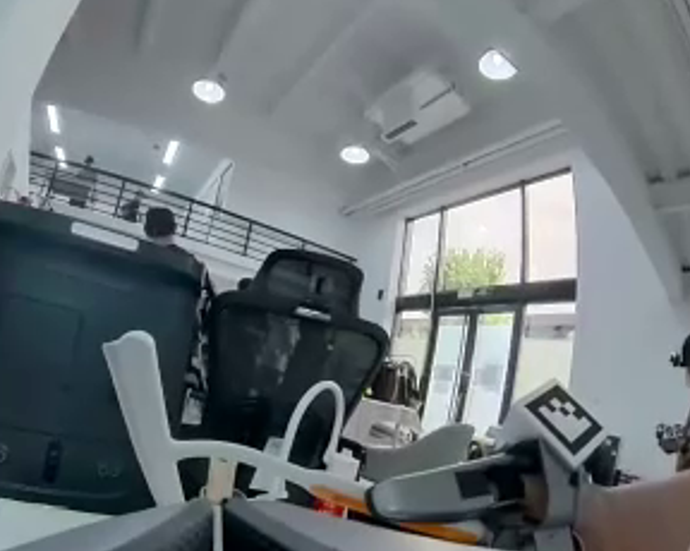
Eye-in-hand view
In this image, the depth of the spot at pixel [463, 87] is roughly 5.31 m.
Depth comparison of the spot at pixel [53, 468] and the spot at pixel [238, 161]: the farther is the spot at pixel [238, 161].
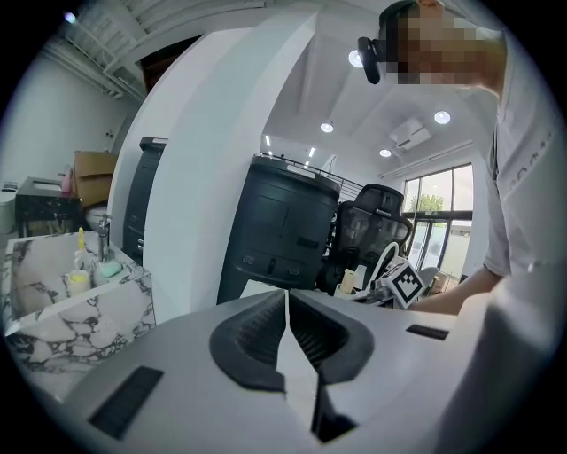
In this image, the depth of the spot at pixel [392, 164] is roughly 4.84 m.
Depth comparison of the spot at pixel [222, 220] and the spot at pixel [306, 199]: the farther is the spot at pixel [306, 199].
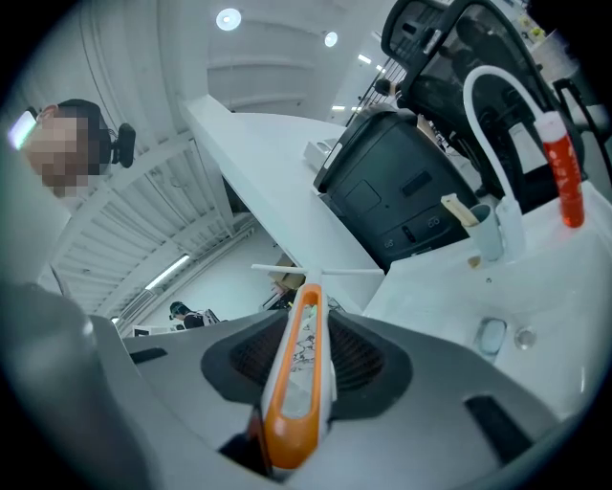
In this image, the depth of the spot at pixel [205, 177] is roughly 1.67 m.
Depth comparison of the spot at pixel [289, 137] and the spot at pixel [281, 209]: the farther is the spot at pixel [289, 137].
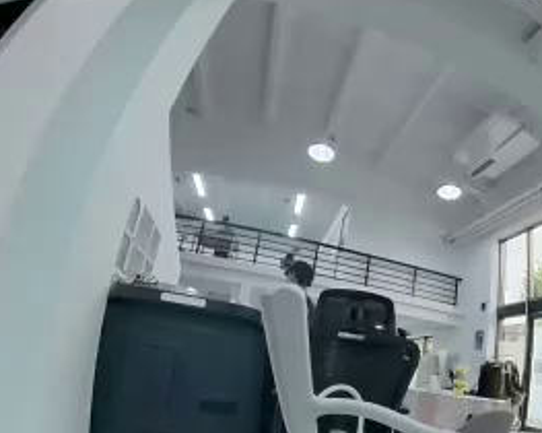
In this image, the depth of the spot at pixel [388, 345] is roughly 0.94 m.
